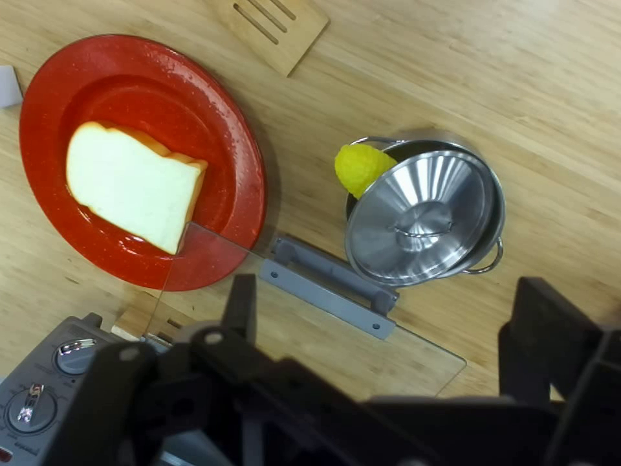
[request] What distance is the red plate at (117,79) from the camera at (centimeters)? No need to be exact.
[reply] about 44 cm
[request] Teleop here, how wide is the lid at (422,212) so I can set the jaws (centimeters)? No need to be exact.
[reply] about 12 cm
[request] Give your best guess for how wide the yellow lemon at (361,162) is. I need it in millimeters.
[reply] about 33 mm
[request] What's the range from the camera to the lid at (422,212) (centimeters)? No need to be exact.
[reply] about 35 cm
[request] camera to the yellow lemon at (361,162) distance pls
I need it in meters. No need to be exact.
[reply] about 0.33 m
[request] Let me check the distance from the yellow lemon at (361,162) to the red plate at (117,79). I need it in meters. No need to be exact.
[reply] about 0.26 m
